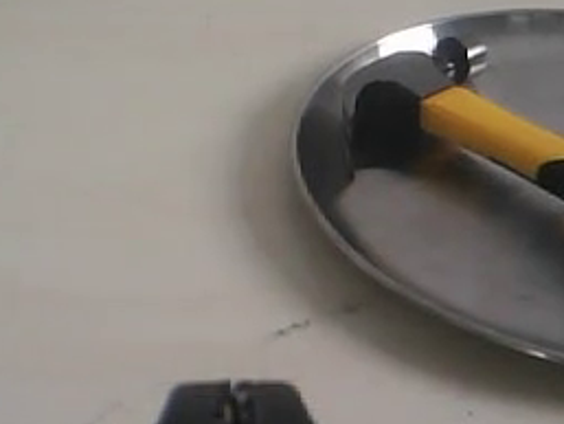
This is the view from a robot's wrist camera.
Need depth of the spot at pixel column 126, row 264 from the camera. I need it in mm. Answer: Approximately 401 mm.
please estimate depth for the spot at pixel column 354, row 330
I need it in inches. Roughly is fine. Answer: It's about 15 in away.
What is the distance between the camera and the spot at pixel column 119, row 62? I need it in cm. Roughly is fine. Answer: It's roughly 54 cm from the lens.
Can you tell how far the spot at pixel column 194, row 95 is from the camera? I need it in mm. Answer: It's about 511 mm away.
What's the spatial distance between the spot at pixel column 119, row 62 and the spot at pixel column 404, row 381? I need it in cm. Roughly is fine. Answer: Roughly 25 cm.
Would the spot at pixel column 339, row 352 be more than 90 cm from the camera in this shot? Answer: No.
